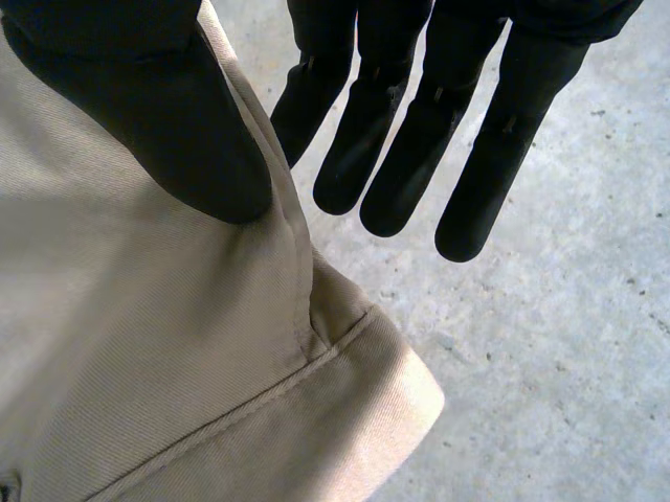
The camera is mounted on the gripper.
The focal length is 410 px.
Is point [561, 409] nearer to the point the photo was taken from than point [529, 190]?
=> yes
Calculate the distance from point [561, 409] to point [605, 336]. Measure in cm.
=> 13.5 cm
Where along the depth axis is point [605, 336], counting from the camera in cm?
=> 64.2 cm
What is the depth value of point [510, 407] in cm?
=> 63.3 cm
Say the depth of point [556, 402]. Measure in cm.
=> 62.6 cm
